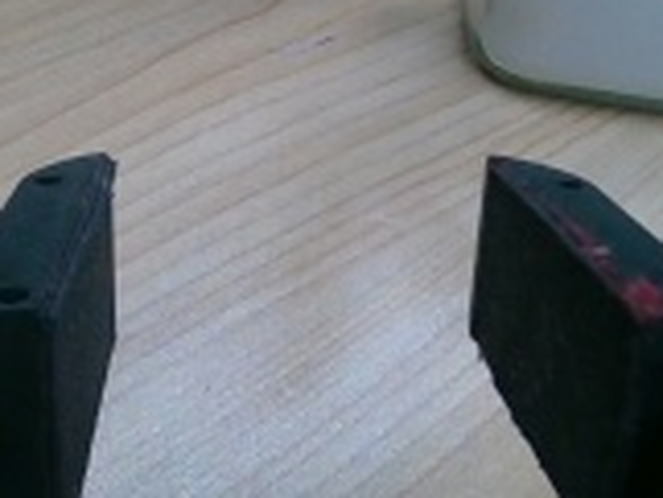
In this picture, how far from the camera is the point at column 343, row 339? No need to be exact.
=> roughly 17 cm
How much more distant from the viewpoint is the point at column 327, row 446 than the point at column 545, row 434? No need to be exact.
=> roughly 6 cm
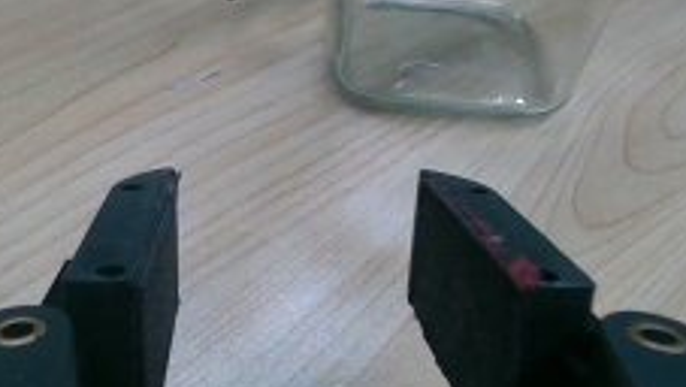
In this picture, how far from the camera is the point at column 52, row 312? No need to be exact.
=> roughly 7 cm
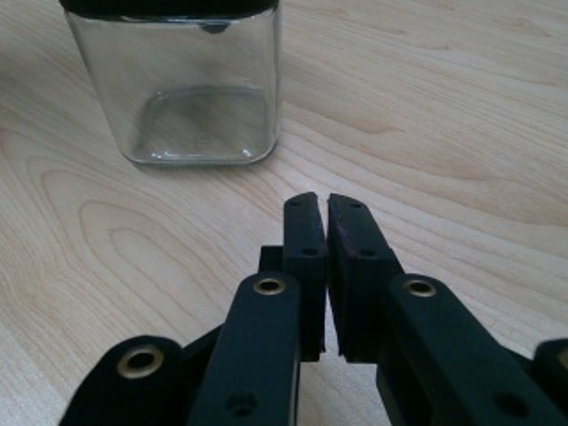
In this picture, how far from the camera is the jar at pixel column 183, row 91? No need to be exact.
=> roughly 14 cm
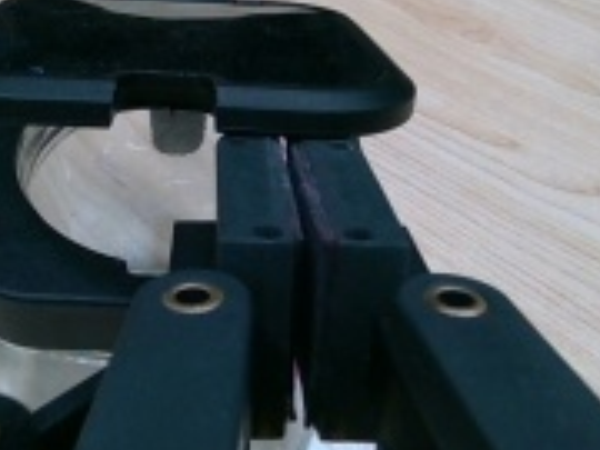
In this picture, how far from the camera is the point at column 591, row 51? No need to be exact.
=> roughly 33 cm
